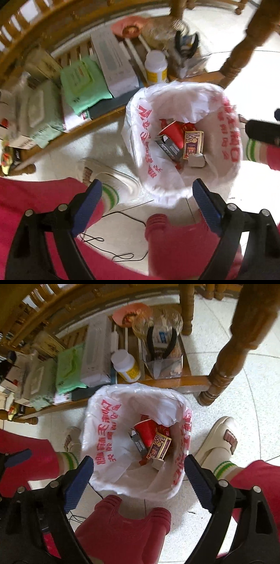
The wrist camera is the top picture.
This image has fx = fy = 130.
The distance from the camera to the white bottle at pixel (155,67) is 24.0 cm.
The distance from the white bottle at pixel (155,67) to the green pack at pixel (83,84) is 16.5 cm.
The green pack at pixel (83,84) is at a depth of 26.7 cm.
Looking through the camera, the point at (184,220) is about 41.9 cm away.
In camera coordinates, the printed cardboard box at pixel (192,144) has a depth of 34.9 cm.
